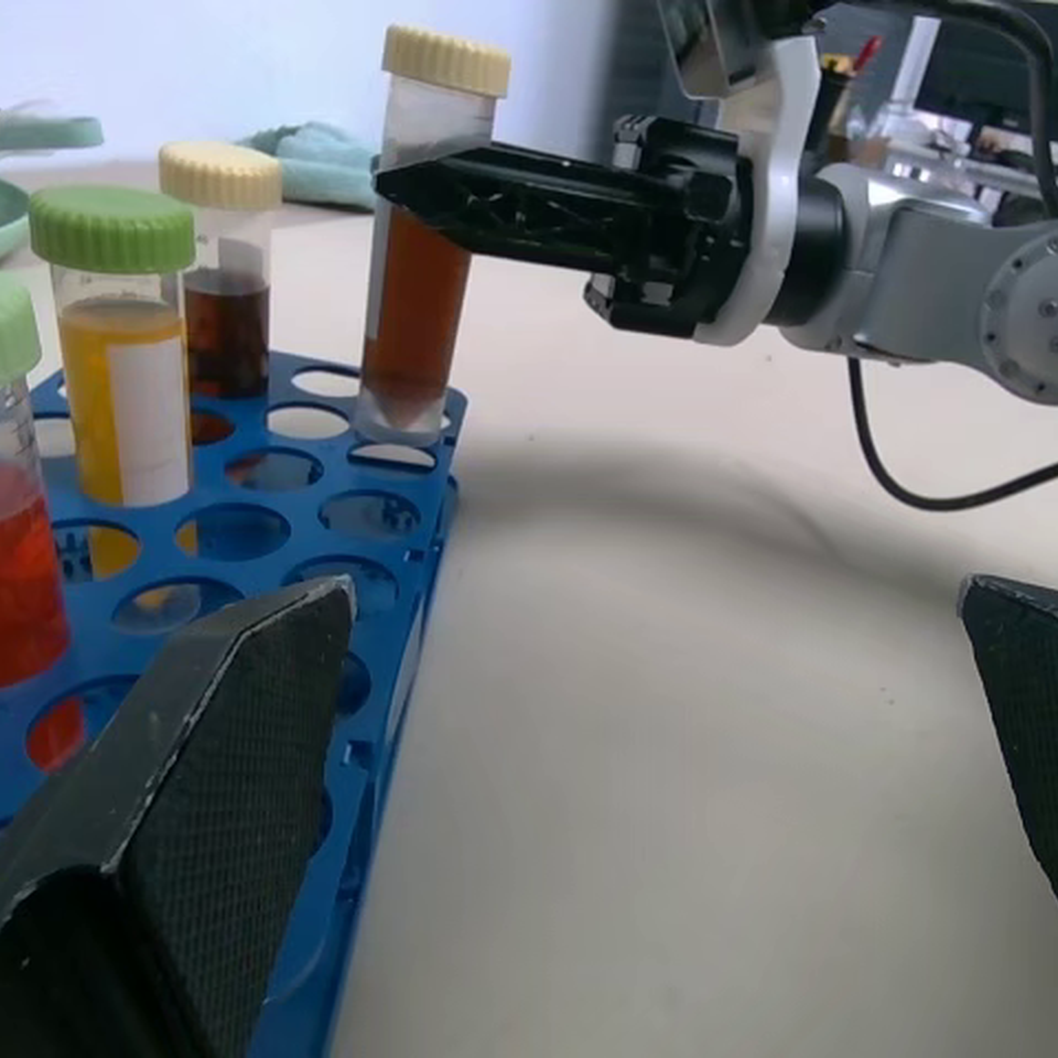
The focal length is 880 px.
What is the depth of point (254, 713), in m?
0.075
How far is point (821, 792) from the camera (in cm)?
24.5
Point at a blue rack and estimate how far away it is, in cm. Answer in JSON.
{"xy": [285, 508], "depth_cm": 23.9}
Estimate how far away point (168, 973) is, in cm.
6.0
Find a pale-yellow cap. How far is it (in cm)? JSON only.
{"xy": [428, 56], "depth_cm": 23.1}
